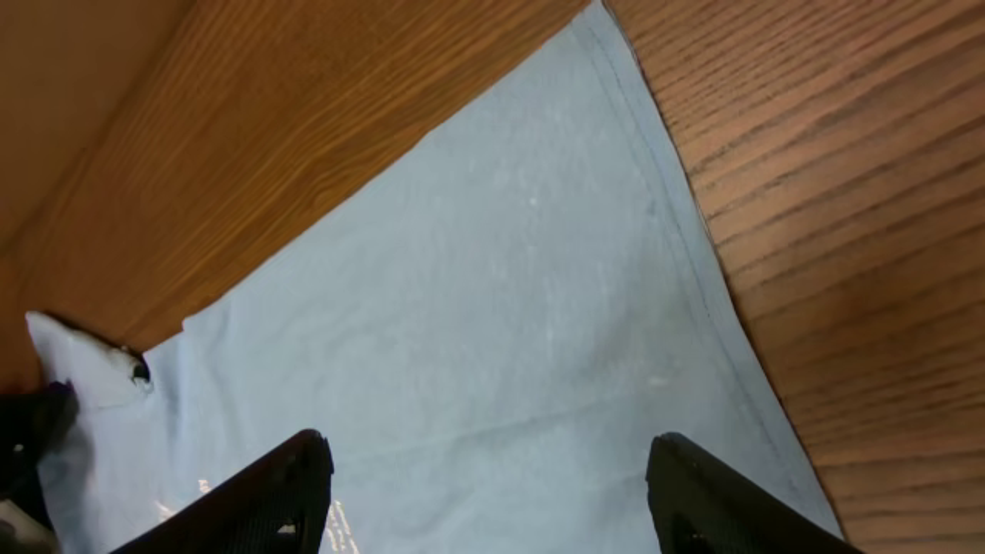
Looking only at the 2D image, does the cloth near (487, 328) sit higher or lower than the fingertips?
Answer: higher
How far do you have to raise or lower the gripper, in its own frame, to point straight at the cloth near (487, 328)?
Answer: down: 2 inches
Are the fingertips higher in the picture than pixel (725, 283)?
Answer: no
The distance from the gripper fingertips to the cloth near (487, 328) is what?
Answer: roughly 6 inches
